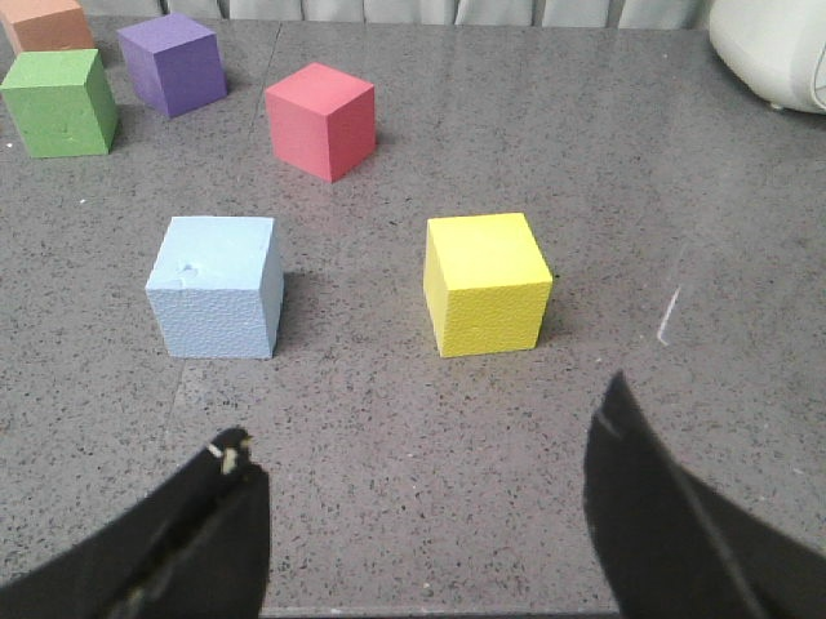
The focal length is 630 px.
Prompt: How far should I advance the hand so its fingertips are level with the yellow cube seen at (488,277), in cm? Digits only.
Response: 23.2

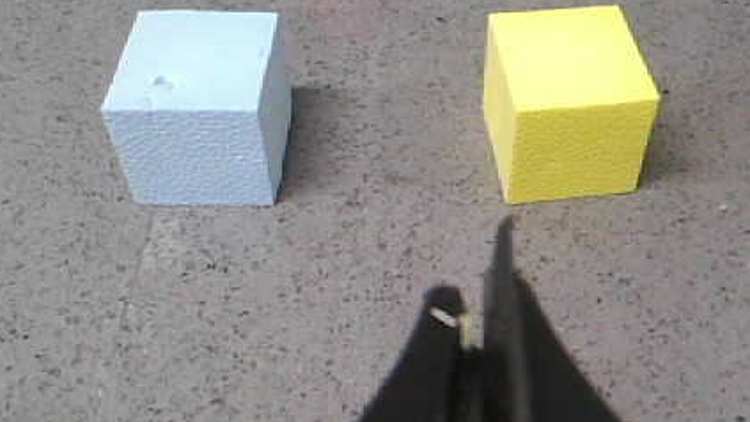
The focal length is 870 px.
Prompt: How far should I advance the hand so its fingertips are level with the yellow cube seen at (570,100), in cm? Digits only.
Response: 22.9

